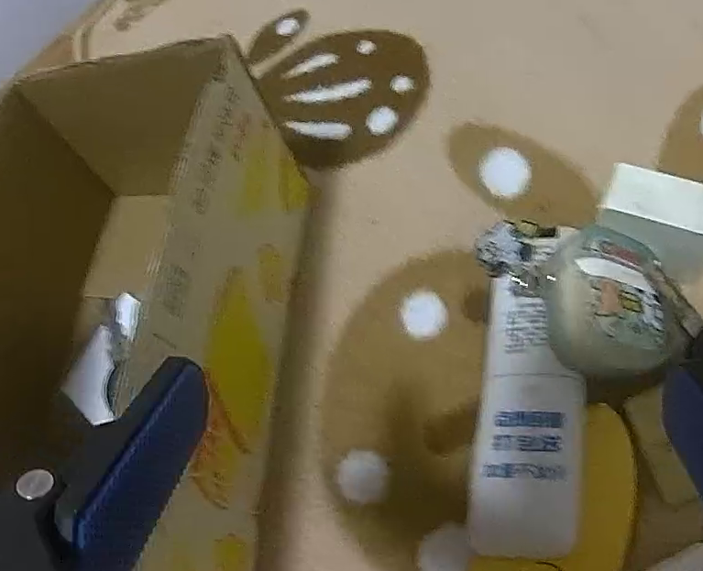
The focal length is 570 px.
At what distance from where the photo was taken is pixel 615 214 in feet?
0.66

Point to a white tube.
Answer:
(523, 419)

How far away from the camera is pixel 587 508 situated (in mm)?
190

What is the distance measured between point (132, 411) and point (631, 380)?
190 mm

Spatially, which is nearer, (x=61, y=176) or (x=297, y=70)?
(x=61, y=176)

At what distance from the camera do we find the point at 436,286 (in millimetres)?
253

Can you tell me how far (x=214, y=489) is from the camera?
0.641 feet

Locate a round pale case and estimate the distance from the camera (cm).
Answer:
[612,318], 18.5 cm

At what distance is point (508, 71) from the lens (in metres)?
0.30

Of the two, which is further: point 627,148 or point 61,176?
point 61,176

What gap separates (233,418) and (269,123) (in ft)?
0.42

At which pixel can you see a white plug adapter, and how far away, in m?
(661, 210), 0.193 m

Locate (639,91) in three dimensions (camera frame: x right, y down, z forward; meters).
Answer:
(0.156, -0.104, 0.266)

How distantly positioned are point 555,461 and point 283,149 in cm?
18.1

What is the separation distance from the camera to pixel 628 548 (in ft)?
0.59

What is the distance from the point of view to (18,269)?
26.2 cm

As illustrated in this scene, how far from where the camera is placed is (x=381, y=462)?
22.7 cm

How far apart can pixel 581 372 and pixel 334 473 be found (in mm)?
109

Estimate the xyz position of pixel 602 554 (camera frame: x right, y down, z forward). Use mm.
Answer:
(88, 105, 180)

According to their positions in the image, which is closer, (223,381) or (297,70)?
(223,381)
